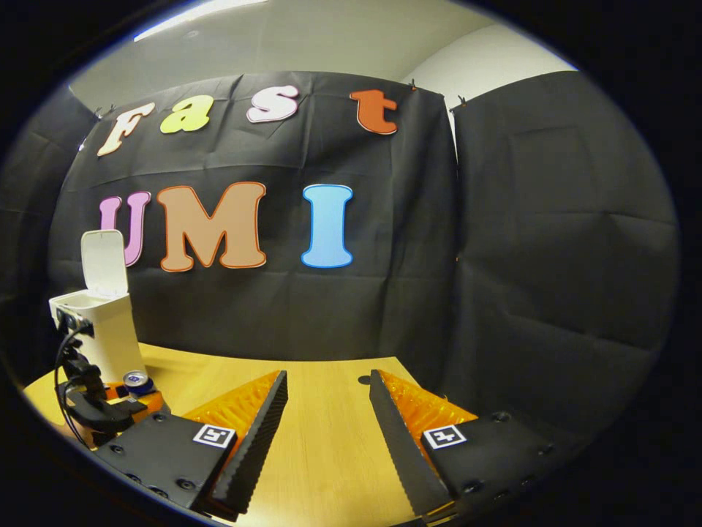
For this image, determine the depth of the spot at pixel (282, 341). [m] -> 0.73 m
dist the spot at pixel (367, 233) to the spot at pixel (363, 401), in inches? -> 22 in
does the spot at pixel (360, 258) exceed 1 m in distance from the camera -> nope
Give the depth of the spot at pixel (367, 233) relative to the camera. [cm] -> 76 cm
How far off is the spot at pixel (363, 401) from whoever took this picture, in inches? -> 19 in
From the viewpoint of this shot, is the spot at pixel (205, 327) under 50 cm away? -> nope
